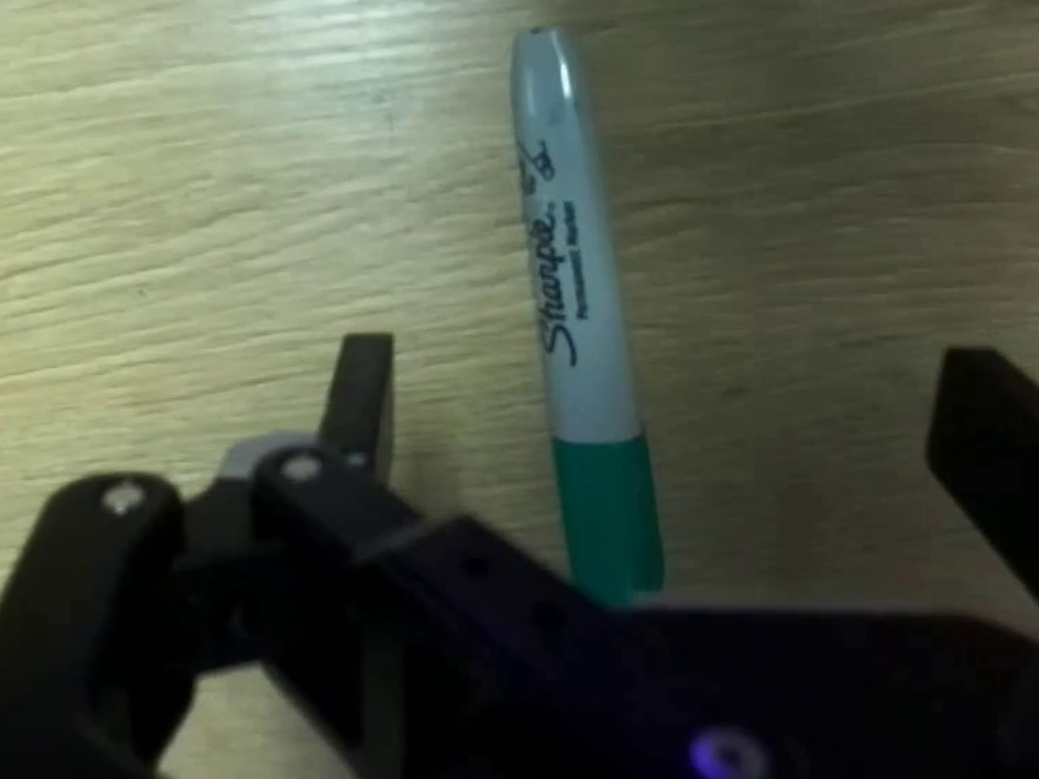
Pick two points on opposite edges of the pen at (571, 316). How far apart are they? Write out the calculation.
True size ≈ 1.9 cm
Endpoints: (535, 321), (621, 310)
Size in pixels = √((621 − 535)² + (321 − 310)²) = 87 px
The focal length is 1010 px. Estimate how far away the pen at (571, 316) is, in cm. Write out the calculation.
Depth = focal length × true size / size in pixels = 1010 × 1.9 / 87 = 22.1 cm
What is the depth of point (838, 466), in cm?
23.4
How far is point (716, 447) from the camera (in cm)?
23.4
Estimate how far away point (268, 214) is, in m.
0.229
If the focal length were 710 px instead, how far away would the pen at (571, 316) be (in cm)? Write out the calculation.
Depth = focal length × true size / size in pixels = 710 × 1.9 / 87 = 15.5 cm
